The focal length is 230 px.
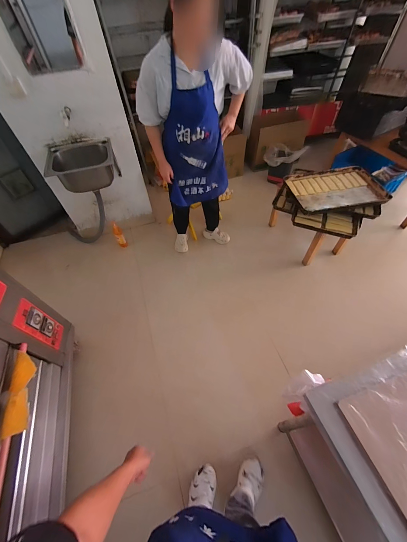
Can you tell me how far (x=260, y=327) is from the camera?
1.812 meters

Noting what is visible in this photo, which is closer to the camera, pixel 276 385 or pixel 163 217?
pixel 276 385

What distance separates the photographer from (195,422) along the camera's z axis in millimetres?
1503

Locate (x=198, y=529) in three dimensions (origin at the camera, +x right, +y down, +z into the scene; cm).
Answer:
(-1.3, 69.2, 61.1)

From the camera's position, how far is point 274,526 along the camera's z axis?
657 millimetres

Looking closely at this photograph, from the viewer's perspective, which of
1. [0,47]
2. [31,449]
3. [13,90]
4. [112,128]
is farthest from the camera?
[112,128]

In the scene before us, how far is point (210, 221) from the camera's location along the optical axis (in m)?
2.070

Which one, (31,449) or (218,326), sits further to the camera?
(218,326)

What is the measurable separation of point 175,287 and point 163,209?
0.845 metres

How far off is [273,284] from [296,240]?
468mm

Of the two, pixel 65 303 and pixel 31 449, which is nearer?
pixel 31 449

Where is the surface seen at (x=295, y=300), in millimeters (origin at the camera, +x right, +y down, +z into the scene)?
(795, 256, 1965)

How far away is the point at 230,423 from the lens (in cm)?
146.6

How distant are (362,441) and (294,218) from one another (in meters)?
1.281

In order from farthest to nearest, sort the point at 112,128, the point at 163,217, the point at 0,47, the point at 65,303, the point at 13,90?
1. the point at 163,217
2. the point at 65,303
3. the point at 112,128
4. the point at 13,90
5. the point at 0,47

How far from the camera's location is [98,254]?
219.8 centimetres

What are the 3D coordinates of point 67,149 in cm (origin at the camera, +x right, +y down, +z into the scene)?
(-94.3, -84.5, 157.7)

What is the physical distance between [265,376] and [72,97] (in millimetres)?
2179

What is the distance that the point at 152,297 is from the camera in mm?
1916

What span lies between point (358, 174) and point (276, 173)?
102.1cm

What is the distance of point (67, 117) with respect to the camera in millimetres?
1324

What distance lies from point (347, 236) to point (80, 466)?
254.6cm

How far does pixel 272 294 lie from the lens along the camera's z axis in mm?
2025
